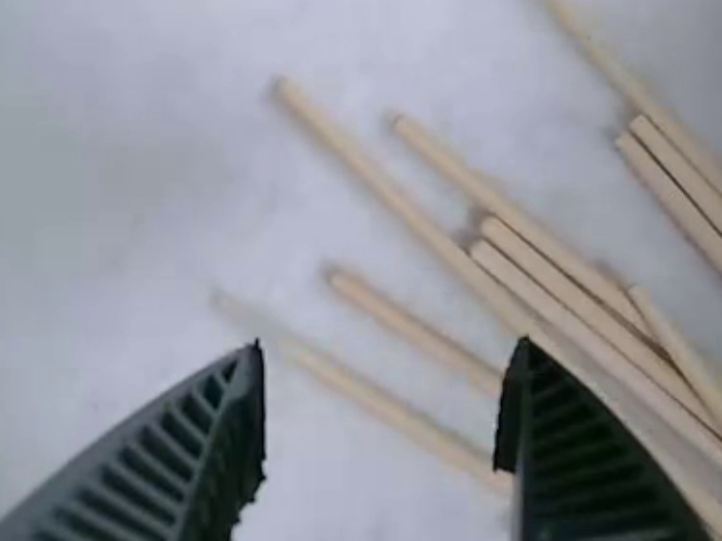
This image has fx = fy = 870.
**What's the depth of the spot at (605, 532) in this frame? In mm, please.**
93 millimeters

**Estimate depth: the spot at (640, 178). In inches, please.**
8.4 inches

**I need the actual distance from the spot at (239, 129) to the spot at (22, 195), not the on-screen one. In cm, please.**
5.7 centimeters

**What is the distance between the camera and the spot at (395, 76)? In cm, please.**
21.6 centimeters

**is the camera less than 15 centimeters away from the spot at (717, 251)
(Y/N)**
N

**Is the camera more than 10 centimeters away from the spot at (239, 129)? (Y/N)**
Y

